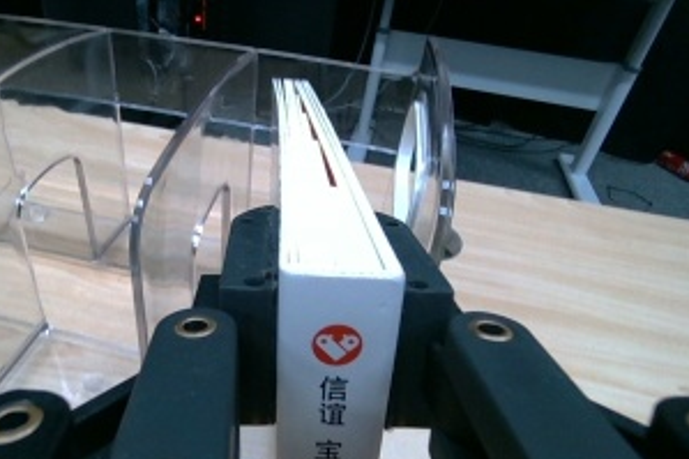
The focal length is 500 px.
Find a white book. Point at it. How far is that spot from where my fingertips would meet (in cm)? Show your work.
Where the fingertips would meet: pixel (313, 264), depth ~ 11.2 cm
White book: pixel (339, 273), depth ~ 7.1 cm
Forward = object depth - fingertip depth = 7.1 - 11.2 = -4.1 cm
Right of the fingertips ~ 0.1 cm
Down from the fingertips ~ -0.1 cm
Total distance = sqrt(forward**2 + right**2 + down**2) = sqrt((-4.1)**2 + 0.1**2 + (-0.1)**2) = 4.1 cm
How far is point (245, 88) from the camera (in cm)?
24.3
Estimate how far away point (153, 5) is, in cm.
152.1
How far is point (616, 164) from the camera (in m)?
1.864
